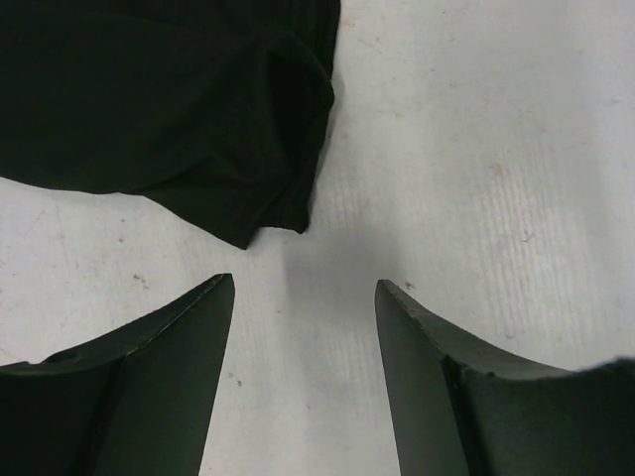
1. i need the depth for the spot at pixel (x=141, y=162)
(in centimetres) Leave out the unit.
21.0
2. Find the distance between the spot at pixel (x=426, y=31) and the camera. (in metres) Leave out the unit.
0.178
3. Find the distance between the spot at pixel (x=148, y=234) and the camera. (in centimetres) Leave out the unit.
22.2
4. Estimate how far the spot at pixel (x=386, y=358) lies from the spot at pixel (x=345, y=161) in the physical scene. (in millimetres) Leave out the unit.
101
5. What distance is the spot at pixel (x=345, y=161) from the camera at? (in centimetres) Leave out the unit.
19.2
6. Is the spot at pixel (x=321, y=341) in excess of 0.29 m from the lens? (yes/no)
no
